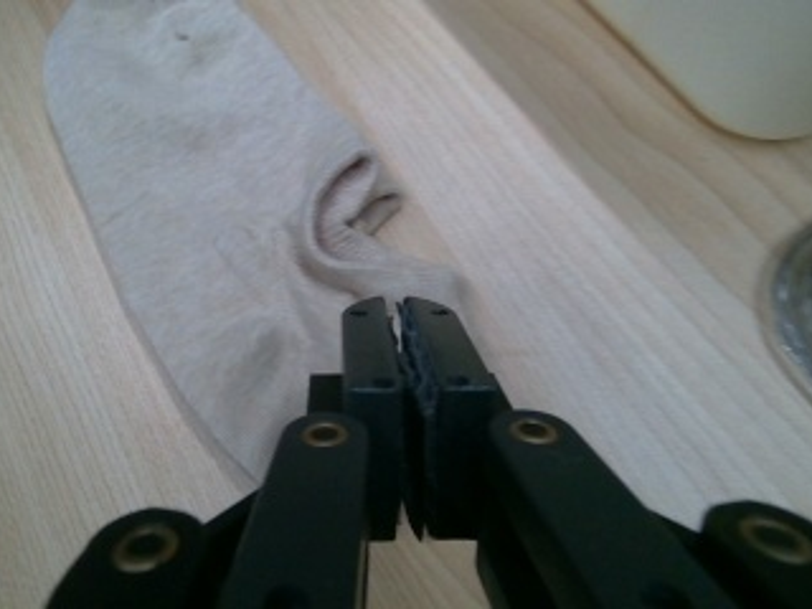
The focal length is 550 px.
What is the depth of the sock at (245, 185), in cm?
17.2
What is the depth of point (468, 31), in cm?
18.6
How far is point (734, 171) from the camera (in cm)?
16.4
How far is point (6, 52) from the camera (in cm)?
19.5
